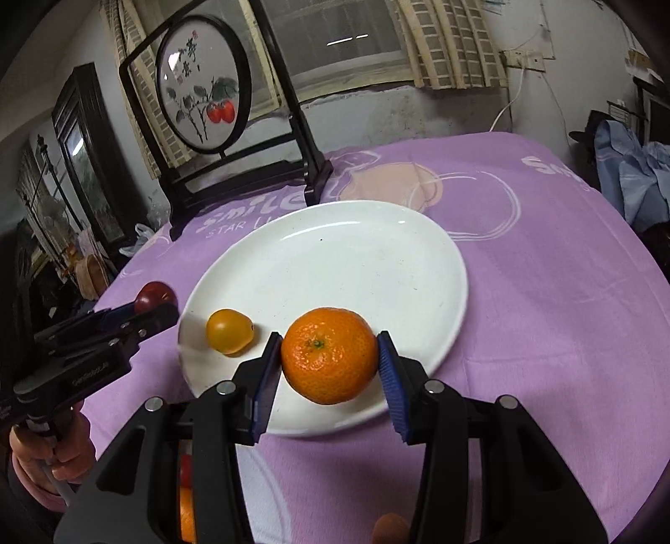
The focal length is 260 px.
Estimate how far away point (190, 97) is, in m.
0.352
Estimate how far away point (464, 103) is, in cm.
72.5
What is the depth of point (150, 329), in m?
0.142
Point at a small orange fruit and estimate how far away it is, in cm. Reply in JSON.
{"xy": [329, 346], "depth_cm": 9.8}
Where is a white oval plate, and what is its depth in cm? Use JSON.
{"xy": [380, 261], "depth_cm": 24.4}
